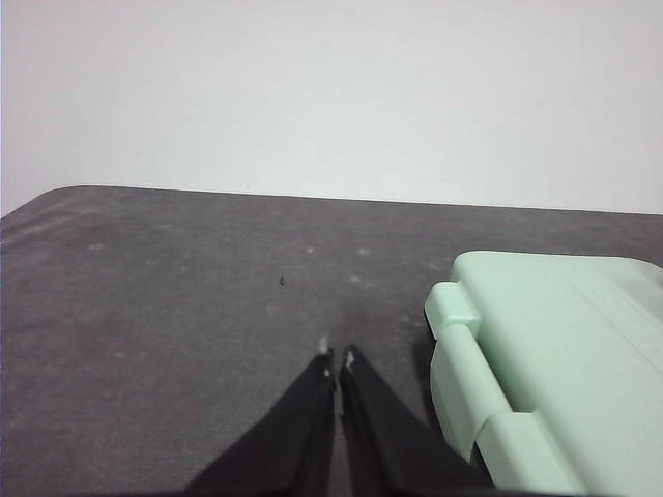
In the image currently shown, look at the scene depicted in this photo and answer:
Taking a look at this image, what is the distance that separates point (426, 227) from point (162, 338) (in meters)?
0.390

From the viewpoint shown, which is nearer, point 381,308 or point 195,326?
point 195,326

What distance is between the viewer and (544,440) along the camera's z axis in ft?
0.664

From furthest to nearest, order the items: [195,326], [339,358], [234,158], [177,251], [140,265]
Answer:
[234,158] > [177,251] > [140,265] > [195,326] > [339,358]

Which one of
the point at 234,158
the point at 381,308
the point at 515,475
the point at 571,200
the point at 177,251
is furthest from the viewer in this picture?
the point at 571,200

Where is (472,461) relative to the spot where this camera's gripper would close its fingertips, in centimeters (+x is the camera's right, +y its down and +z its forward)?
(6.4, 7.3, 10.5)

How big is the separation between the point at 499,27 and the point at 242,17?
1.120 feet

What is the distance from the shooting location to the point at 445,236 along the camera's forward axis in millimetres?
622

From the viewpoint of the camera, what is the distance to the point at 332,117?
2.225 ft

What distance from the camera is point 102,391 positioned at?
0.321 metres

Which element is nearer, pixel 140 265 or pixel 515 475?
pixel 515 475

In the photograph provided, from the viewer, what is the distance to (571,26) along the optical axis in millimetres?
639

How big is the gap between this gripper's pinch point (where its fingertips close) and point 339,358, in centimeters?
1.5

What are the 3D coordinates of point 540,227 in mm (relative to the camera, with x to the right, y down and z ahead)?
(290, -32, 682)

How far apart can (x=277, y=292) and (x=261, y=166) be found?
304mm

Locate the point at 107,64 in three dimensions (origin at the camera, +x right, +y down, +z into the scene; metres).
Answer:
(-0.309, -0.246, 0.631)

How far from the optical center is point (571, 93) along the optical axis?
68.1cm

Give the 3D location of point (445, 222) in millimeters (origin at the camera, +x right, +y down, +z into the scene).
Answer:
(152, -39, 672)

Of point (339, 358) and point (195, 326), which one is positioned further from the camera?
point (195, 326)

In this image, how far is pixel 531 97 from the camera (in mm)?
681

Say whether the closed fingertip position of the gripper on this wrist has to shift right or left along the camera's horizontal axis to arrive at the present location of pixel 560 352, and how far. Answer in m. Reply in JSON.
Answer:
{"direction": "right", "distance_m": 0.115}

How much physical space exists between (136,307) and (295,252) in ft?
0.614

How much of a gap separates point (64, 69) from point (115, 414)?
1.725 ft

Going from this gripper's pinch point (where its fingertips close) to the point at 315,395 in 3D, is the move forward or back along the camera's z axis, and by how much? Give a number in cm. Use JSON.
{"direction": "back", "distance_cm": 3.1}

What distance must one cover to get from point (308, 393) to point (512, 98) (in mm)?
685

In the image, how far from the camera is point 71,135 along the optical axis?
66.9 centimetres

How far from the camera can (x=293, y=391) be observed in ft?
0.310
